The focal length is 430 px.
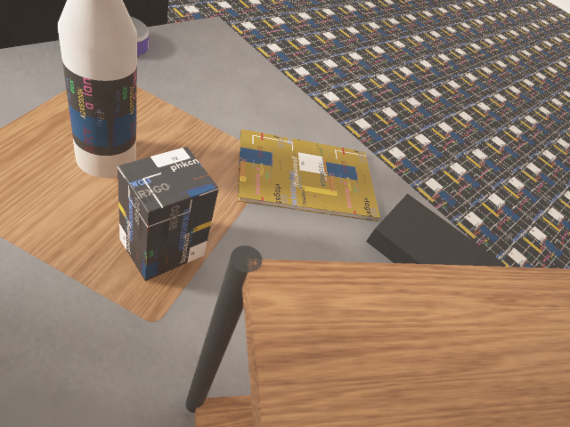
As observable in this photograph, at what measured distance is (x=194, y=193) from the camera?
0.422m

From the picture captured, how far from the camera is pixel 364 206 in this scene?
646mm

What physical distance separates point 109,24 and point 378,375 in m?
0.403

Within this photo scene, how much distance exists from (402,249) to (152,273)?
1.056 ft

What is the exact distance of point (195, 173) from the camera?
0.438 m

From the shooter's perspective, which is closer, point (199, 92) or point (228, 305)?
point (228, 305)

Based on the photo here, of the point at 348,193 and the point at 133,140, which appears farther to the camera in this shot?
the point at 348,193

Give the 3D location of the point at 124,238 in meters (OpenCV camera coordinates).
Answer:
(-0.185, 0.029, 0.494)

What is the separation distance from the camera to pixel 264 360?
0.196 meters

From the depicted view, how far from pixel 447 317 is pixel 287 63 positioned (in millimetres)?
1983

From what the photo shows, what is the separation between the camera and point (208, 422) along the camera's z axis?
398mm

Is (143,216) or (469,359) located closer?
(469,359)

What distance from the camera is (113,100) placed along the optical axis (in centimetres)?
47.7

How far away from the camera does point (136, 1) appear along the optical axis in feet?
3.229

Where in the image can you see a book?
[305, 176]

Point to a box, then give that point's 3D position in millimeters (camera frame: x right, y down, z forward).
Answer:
(165, 210), at (-113, -3, 407)

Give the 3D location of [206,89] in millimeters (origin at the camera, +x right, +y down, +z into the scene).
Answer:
(-135, -213, 739)

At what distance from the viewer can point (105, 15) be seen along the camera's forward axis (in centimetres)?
41.6
